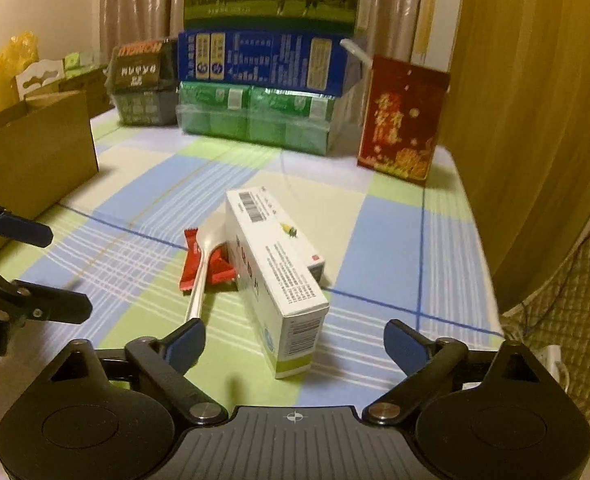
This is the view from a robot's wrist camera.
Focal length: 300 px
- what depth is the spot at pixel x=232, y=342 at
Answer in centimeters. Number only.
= 20.2
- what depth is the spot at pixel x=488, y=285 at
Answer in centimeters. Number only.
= 26.3
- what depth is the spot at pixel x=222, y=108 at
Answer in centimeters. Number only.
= 44.1
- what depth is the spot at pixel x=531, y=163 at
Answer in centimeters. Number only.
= 50.5
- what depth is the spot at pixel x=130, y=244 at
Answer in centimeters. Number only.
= 27.0
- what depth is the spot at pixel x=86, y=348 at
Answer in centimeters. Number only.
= 7.0
